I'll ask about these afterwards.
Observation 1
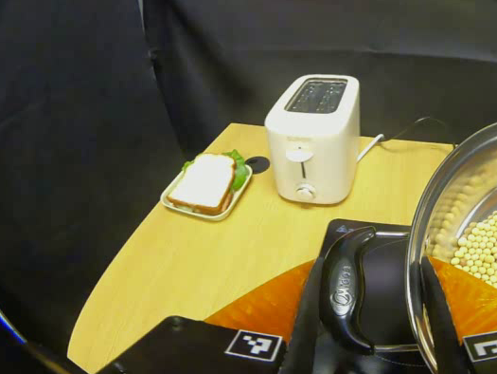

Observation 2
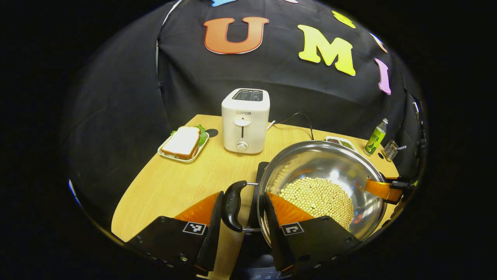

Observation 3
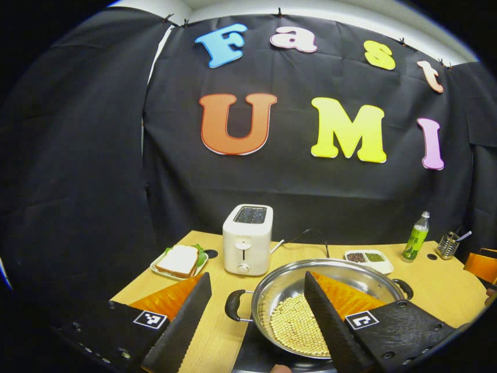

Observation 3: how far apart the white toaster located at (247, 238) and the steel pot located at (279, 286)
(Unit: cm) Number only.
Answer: 14.4
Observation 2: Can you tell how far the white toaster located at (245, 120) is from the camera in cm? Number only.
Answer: 26.8
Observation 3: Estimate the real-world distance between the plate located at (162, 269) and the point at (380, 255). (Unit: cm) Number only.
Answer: 64.1
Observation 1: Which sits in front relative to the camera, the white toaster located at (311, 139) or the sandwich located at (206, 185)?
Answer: white toaster
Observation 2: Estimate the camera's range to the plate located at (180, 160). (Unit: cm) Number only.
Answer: 27.4
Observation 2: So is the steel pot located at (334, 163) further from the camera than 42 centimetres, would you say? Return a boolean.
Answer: false
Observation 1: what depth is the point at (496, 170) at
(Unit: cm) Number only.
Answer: 15.3
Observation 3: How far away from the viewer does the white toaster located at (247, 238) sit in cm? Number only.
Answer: 38.8
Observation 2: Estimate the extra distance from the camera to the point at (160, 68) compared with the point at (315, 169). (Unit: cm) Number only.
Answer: 17.7
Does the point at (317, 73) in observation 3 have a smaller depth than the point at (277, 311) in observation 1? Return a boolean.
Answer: false
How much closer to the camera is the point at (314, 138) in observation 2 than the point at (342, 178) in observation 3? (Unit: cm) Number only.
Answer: 20.0
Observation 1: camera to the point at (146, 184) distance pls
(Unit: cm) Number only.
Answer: 79.0
